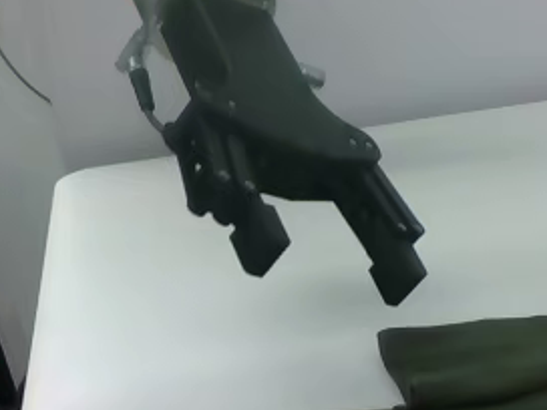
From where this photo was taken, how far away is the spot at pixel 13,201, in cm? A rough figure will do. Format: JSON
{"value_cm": 177}
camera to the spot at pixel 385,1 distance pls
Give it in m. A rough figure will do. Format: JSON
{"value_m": 0.86}
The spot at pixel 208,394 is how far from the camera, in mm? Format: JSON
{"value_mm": 553}
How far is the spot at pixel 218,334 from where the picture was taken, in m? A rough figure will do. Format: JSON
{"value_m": 0.61}
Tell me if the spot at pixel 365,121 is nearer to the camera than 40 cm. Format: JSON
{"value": false}
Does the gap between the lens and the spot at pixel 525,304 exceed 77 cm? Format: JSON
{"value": false}
